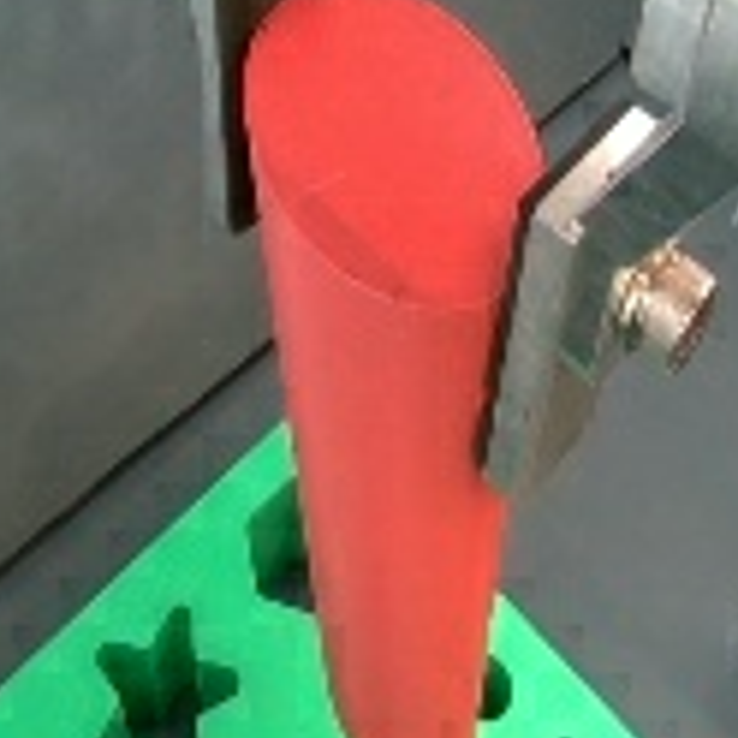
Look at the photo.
**What's the depth of the spot at pixel (x=449, y=187) in this frame?**
0.132 metres

**Which is closer: the spot at pixel (x=473, y=300), the spot at pixel (x=205, y=377)?**
the spot at pixel (x=473, y=300)

**The spot at pixel (x=205, y=377) from the spot at pixel (x=675, y=205), distance?**
0.375 metres

**Estimate the distance from the camera to the spot at pixel (x=449, y=580).**
0.173 metres

**Which object has the greater depth, the spot at pixel (x=366, y=729) or the spot at pixel (x=675, y=205)?**
the spot at pixel (x=366, y=729)

